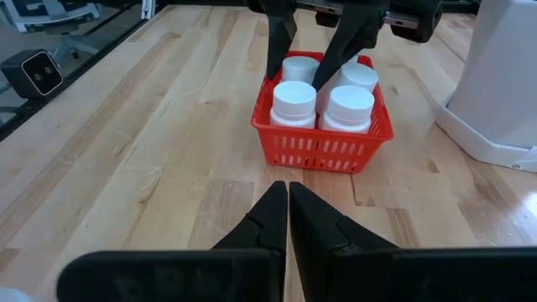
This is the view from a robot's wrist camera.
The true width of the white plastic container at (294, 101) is 0.034m.
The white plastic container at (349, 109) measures 0.033m across.
